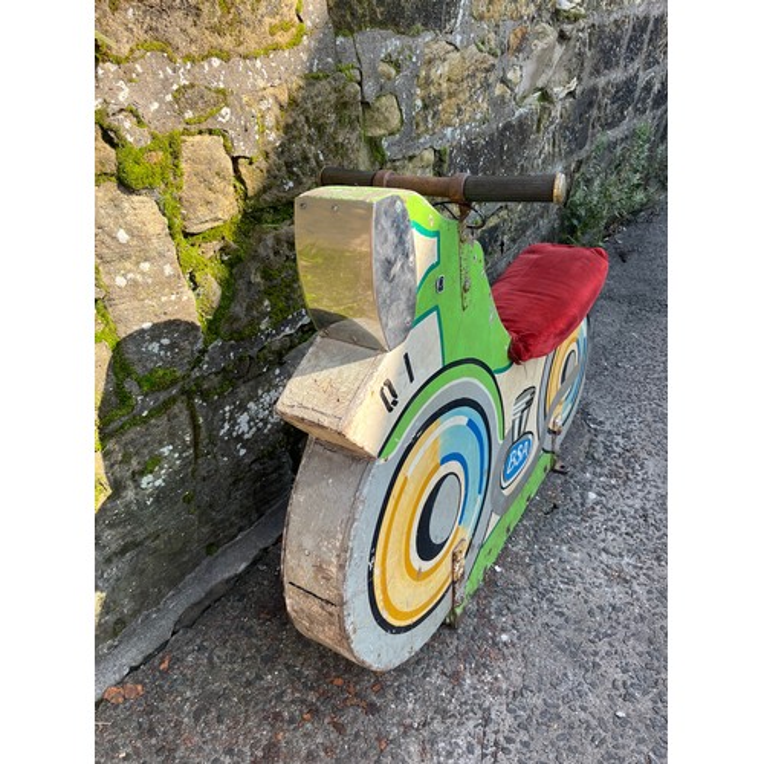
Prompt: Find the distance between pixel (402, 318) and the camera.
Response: About 4.5 feet.

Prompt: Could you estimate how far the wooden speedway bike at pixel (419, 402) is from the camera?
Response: Maybe 4.8 feet.

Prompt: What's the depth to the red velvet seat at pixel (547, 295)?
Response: Looks like 6.0 feet.

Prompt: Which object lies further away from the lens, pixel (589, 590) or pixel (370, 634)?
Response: Probably pixel (589, 590).

